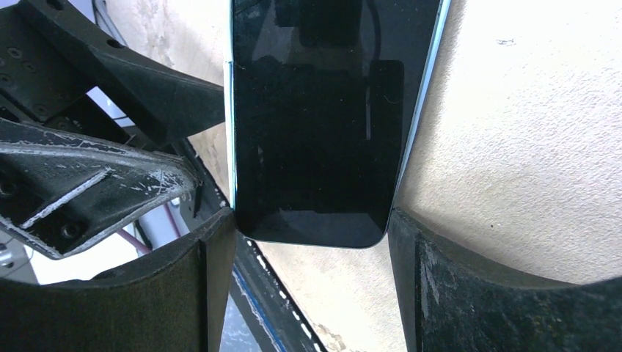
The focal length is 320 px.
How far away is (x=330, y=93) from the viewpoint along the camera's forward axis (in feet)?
0.400

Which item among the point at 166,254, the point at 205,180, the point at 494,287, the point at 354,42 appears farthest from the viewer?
the point at 205,180

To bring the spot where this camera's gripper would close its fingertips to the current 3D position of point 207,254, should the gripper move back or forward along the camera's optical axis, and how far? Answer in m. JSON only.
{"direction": "back", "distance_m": 0.047}

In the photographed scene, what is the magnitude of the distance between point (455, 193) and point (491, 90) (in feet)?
0.139

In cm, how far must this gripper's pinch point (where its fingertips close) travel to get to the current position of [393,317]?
8.3

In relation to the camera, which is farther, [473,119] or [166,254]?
[473,119]

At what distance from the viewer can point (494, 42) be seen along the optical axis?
105 millimetres

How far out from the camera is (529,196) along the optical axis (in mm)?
110

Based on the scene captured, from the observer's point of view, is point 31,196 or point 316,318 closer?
point 31,196

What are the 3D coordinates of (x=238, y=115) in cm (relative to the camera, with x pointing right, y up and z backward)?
(-3.1, 2.6, -12.7)

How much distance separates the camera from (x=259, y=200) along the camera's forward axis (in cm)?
14.1

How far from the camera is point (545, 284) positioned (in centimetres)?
6.4

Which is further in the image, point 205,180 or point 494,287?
point 205,180

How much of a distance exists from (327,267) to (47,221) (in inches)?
6.12

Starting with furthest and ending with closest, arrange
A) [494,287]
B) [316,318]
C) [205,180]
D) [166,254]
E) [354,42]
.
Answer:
[205,180] → [316,318] → [354,42] → [166,254] → [494,287]

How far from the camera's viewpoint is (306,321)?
0.862ft

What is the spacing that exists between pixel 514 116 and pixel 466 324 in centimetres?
7.2

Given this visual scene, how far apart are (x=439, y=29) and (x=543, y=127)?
48 mm

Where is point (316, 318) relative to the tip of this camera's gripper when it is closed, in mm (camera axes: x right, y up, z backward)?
(1, -93, -101)

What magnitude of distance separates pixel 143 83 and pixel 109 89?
2.5 centimetres

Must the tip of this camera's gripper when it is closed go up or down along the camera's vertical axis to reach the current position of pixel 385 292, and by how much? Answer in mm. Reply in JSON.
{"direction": "down", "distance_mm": 48}

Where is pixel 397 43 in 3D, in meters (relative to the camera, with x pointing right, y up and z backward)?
(0.029, 0.049, -0.113)

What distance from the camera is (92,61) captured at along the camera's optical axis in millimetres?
172

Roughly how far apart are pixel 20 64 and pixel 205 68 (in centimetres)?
13.3

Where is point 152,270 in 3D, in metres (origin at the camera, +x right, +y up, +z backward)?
(-0.040, -0.021, -0.076)

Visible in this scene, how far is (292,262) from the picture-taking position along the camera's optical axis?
0.834 feet

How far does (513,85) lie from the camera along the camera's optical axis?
0.104m
